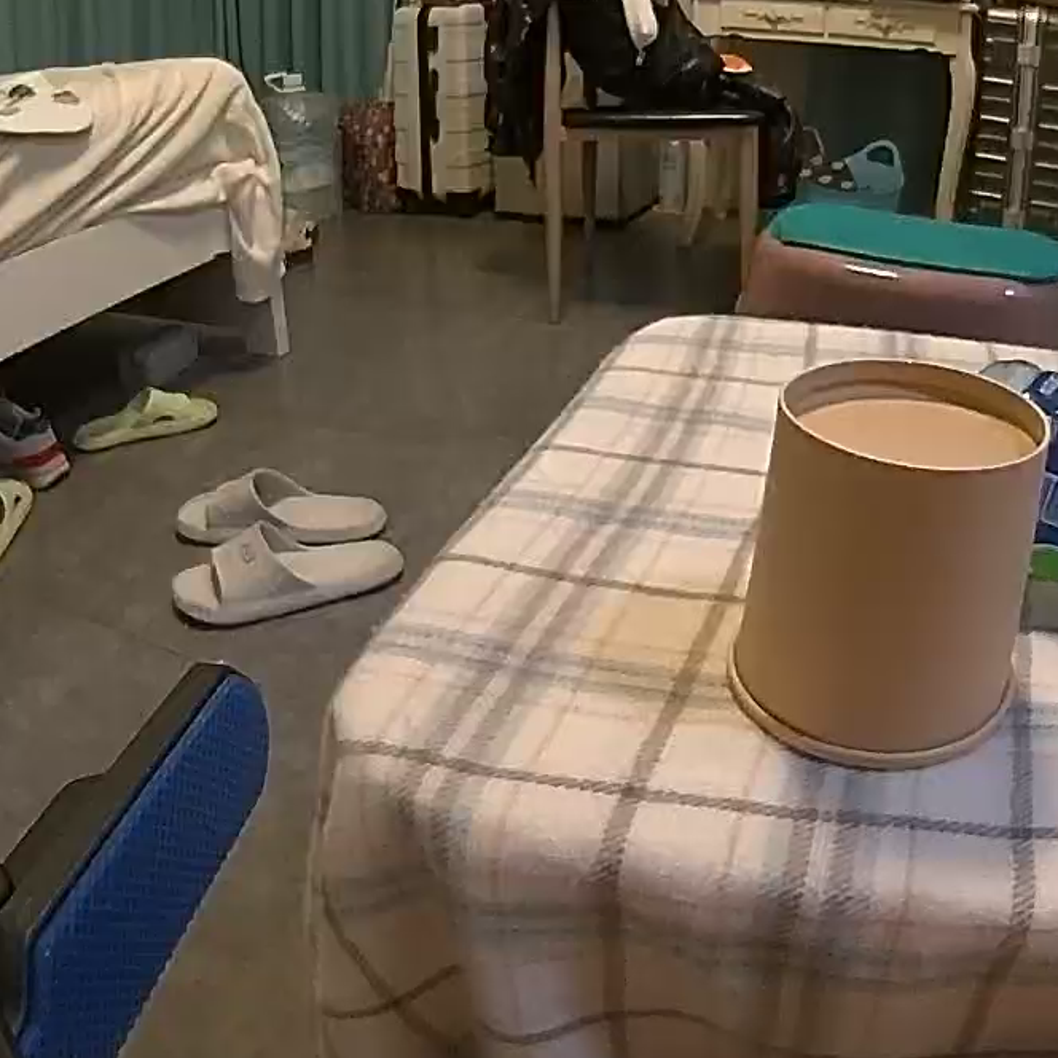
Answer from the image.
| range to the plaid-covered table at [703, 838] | 22.6 centimeters. |
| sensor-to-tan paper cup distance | 23.2 centimeters. |
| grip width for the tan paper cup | 7.3 centimeters. |
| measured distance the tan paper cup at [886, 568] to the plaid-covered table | 8.1 centimeters. |
